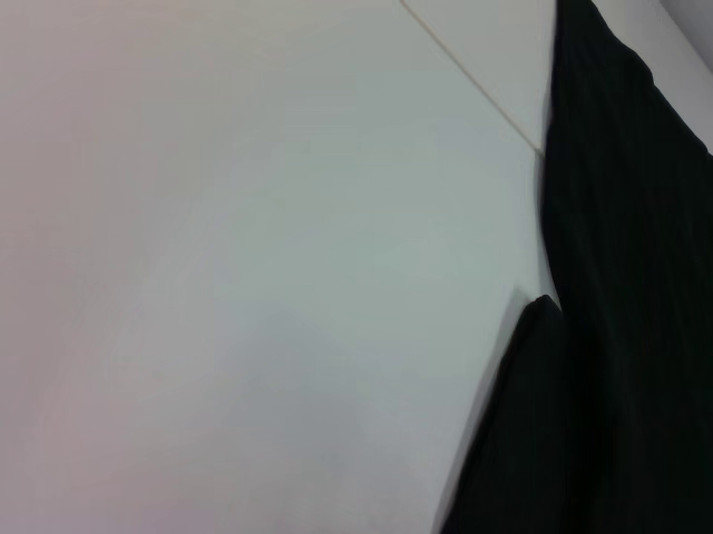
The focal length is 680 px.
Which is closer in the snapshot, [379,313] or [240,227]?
[240,227]

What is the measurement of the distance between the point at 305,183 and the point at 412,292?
58 mm

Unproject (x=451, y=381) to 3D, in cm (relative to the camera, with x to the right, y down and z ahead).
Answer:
(3.8, 4.1, 25.2)

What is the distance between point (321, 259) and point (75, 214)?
0.084 m

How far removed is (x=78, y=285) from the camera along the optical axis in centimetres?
16.5

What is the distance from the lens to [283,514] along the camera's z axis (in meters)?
0.178

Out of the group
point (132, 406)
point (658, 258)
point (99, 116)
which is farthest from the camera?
point (658, 258)

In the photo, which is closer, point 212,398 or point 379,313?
point 212,398

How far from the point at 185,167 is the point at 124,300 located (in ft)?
0.171

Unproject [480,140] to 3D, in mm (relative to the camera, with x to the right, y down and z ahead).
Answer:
(68, -68, 354)

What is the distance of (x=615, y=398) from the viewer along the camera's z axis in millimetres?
296

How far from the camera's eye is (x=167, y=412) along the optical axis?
0.167 meters

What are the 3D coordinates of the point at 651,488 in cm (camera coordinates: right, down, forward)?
(13.2, 9.6, 30.1)

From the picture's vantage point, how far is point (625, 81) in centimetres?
55.9

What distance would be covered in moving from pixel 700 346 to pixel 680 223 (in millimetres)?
115

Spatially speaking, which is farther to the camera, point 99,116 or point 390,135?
point 390,135

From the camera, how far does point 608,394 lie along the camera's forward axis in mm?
297

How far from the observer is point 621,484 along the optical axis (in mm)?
277

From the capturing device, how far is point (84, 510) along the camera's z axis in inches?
5.69

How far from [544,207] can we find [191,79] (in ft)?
0.709

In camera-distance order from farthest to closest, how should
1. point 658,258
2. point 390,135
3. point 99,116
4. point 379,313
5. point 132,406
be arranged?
1. point 658,258
2. point 390,135
3. point 379,313
4. point 99,116
5. point 132,406

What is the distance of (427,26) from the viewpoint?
0.367 meters

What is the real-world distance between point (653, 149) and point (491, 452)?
14.99 inches
